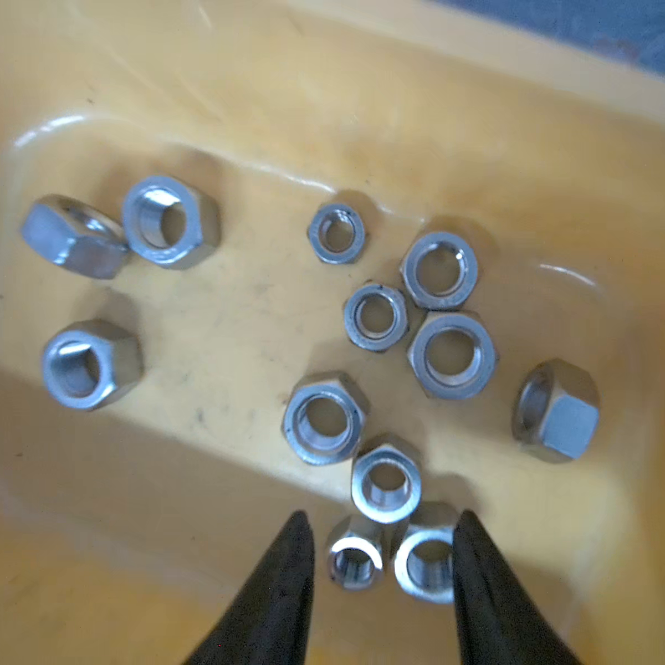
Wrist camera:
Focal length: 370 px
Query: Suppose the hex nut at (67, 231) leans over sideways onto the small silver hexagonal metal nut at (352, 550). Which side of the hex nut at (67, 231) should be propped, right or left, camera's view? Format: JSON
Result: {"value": "right"}
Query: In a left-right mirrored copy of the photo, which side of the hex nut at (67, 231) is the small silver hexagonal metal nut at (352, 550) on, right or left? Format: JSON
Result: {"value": "left"}
